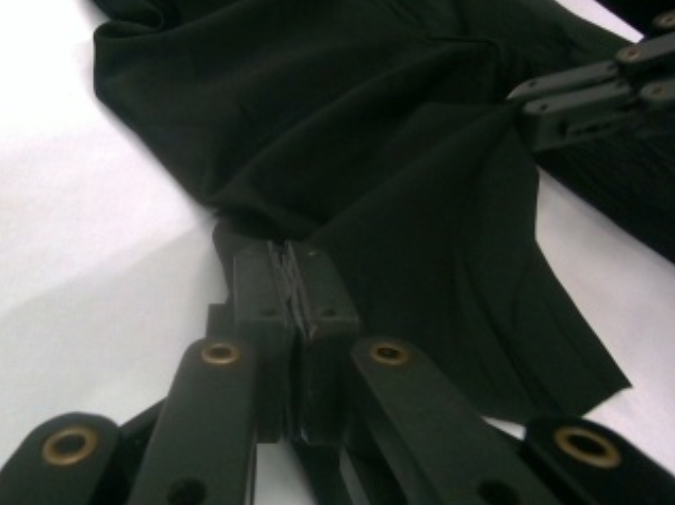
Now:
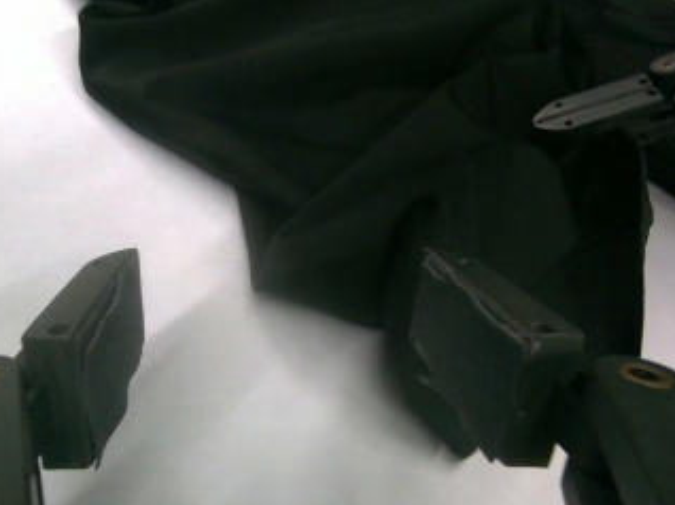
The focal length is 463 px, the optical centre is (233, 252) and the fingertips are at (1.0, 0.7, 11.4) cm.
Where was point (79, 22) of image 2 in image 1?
[94, 39]
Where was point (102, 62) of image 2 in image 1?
[116, 75]
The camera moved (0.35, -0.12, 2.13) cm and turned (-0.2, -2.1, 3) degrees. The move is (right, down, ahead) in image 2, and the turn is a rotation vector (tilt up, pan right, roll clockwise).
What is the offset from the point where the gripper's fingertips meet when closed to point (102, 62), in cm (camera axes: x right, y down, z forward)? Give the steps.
Same point in image 1: (116, 75)
Lens distortion: small
Without the rotation = (116, 75) rotated by (0.2, 2.1, -3) degrees = (125, 81)
Parallax in x = 125 - 102 = 23 px
Pixels from centre = 125 - 233 = -108 px
Depth = (focal length * move right - pixels from centre * move ahead) / parallax = (463 * 0.35 - (-108) * 2.13) / 23 = (162.05 - (-230.04)) / 23 = 392.09 / 23 = 17.0 cm
Right of the camera = (x - centre x) * depth / focal length = (102 - 233) * 17.0 / 463 = -4.8 cm
Down from the camera = (y - centre y) * depth / focal length = (62 - 252) * 17.0 / 463 = -7.0 cm
From the fingertips = (right, down, depth) - fingertips = (-4.8, -7.0, 17.0) - (1.0, 0.7, 11.4) = (-5.8, -7.7, 5.6) cm
Between the fingers? no
